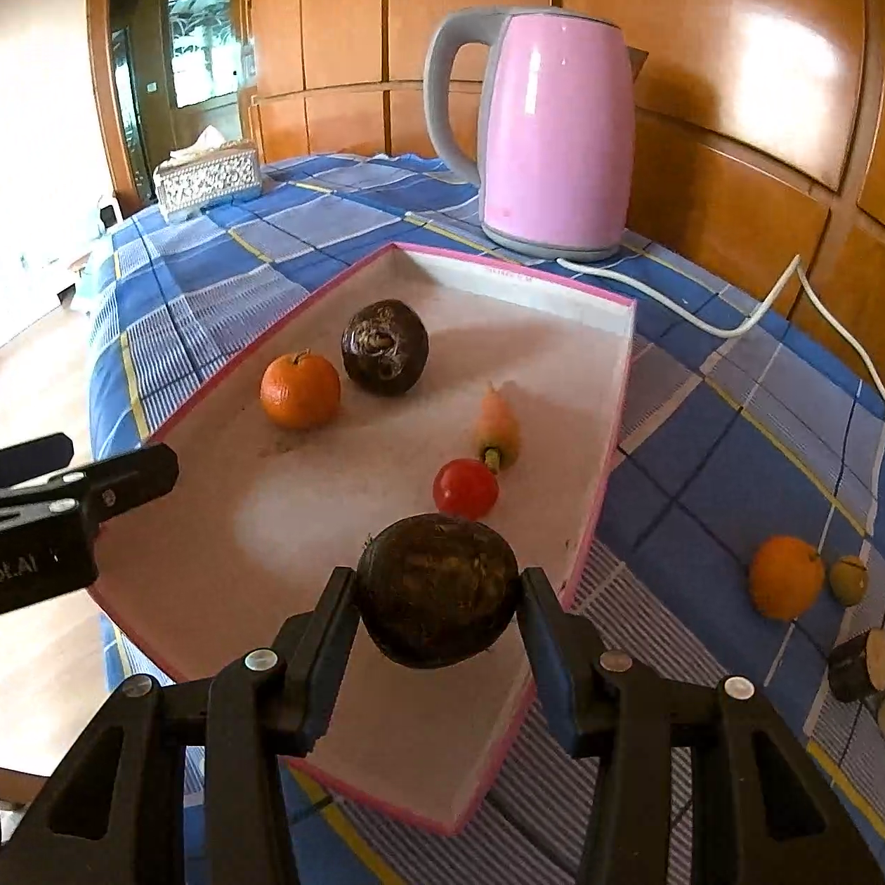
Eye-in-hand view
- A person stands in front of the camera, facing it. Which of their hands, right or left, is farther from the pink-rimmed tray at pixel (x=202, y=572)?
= left
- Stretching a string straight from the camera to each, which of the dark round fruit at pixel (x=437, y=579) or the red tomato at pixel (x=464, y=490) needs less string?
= the dark round fruit
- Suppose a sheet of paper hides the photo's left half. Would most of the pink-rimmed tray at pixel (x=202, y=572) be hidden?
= yes
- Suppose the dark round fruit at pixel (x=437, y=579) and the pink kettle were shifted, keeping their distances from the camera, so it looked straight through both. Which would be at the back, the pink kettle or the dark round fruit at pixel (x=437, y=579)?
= the pink kettle
